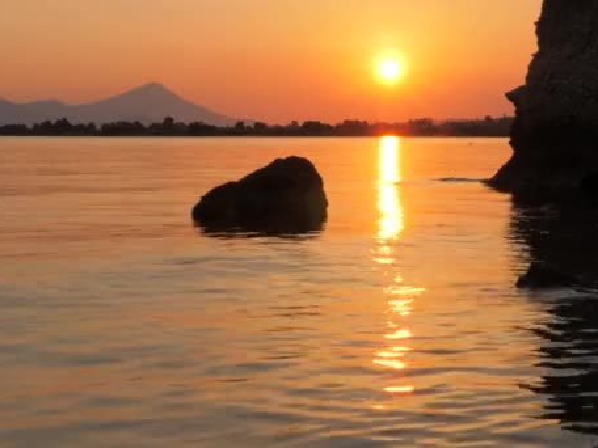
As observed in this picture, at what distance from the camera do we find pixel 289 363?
14.9 meters

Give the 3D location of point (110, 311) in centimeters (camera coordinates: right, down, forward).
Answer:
(-318, 148, 1928)

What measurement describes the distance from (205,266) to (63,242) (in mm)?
6722

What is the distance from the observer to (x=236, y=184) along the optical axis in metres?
41.1

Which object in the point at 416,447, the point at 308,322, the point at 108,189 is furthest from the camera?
the point at 108,189

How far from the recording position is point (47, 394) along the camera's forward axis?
42.9ft

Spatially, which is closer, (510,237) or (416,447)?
(416,447)

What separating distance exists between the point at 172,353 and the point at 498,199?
37.1 meters

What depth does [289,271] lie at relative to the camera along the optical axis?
81.9ft

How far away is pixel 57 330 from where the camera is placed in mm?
17300

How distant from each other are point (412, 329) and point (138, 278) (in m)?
7.95

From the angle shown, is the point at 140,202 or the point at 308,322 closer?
the point at 308,322

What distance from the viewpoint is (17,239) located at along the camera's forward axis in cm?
3206

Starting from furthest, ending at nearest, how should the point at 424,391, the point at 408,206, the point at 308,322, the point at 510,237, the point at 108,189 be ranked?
1. the point at 108,189
2. the point at 408,206
3. the point at 510,237
4. the point at 308,322
5. the point at 424,391

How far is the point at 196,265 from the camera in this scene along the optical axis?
26.1 meters

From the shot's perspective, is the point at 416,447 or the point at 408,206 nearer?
the point at 416,447

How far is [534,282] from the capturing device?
21990 mm

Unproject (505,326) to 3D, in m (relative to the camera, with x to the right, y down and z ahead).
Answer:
(3.22, 1.60, 17.69)

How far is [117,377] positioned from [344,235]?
20687 millimetres

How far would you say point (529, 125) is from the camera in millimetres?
55212

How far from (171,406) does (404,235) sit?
22548 millimetres

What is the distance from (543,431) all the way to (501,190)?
47838 millimetres

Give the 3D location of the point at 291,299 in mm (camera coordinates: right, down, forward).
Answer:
(-132, 1378, 20783)
